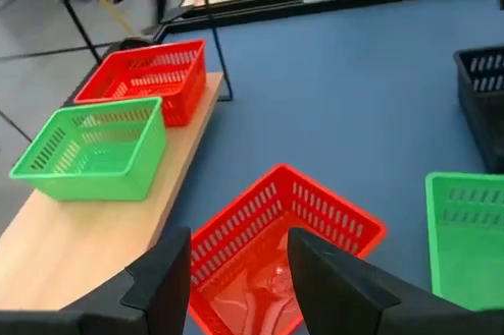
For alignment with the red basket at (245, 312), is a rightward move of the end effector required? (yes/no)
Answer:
yes
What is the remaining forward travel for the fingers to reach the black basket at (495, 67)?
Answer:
around 29.2 centimetres
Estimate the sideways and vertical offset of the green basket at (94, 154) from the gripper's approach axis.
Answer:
16.1 centimetres to the left, 5.2 centimetres down
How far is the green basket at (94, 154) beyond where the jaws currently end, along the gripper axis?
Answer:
around 32.3 centimetres
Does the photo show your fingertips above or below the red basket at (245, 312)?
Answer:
above
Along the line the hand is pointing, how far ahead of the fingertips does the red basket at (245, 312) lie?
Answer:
around 14.0 centimetres
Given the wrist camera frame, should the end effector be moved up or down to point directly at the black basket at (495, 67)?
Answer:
up
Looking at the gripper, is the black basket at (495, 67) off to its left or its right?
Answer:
right
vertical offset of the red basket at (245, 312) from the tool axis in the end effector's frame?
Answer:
14.9 centimetres down
